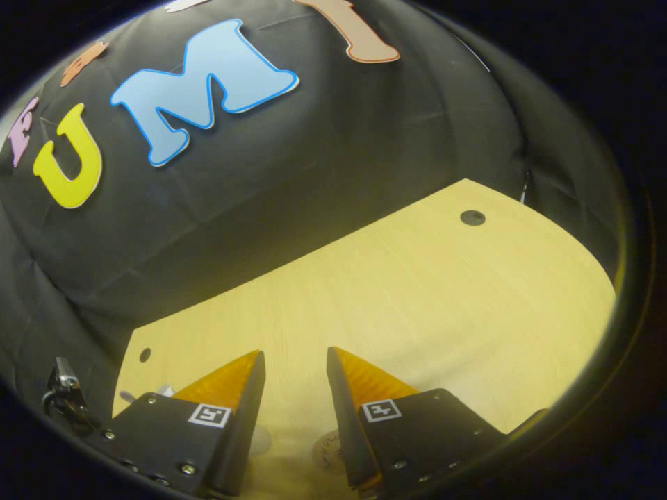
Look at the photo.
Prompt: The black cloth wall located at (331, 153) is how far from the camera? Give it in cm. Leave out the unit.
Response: 39.3

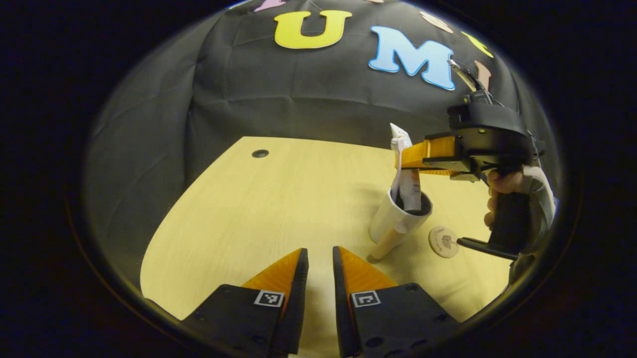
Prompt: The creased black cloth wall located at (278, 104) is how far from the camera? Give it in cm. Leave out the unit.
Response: 59.9

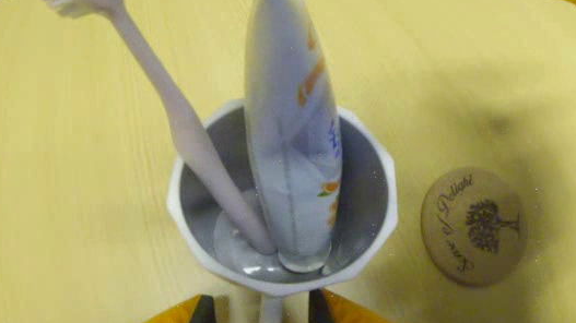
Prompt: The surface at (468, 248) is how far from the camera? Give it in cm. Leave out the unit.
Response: 23.2

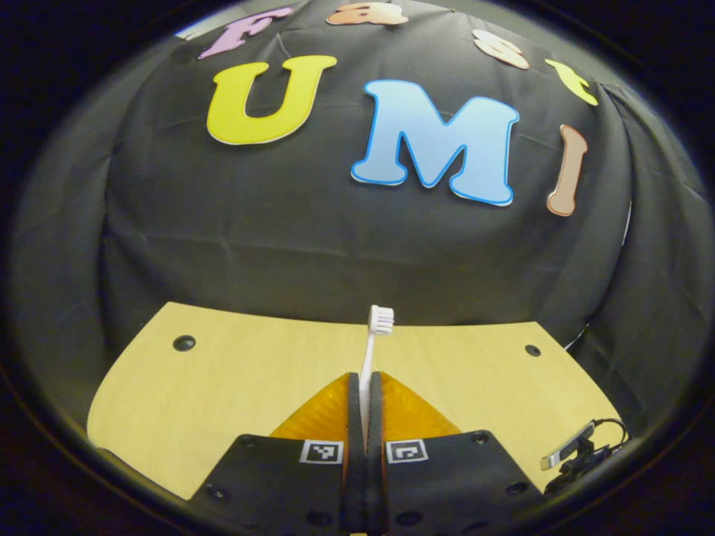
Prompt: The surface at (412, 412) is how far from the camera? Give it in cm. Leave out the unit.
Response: 9.1

